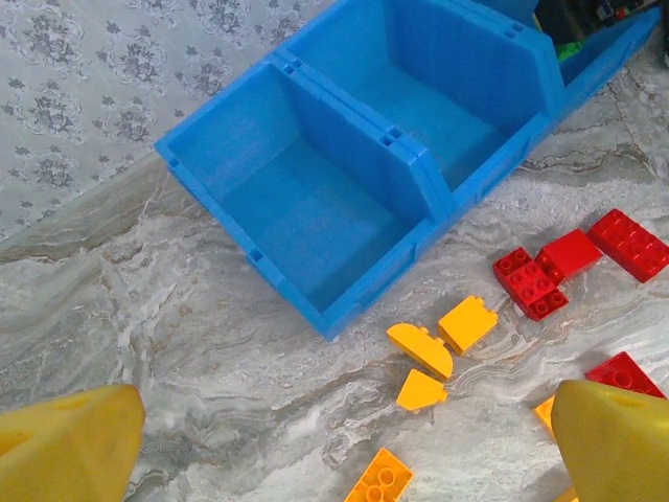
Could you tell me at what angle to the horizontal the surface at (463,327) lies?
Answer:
about 0°
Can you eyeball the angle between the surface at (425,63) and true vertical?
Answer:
about 3°
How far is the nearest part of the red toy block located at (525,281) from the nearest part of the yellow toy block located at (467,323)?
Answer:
about 0.03 m
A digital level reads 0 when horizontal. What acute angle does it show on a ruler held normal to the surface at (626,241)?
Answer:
about 81°
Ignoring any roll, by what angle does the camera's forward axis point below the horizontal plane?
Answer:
about 63°
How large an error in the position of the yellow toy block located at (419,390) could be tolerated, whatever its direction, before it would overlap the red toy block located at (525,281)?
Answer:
about 0.10 m
